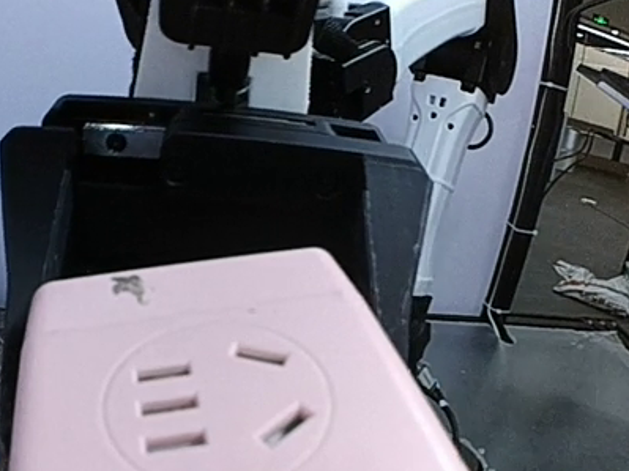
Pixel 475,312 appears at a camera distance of 0.79 m.
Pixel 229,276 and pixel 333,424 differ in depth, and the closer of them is pixel 333,424.
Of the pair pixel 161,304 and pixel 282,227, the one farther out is pixel 282,227.
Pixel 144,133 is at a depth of 0.14 m.
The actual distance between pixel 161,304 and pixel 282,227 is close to 0.07 m.
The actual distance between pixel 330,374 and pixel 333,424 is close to 0.01 m.
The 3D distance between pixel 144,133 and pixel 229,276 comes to 0.07 m.
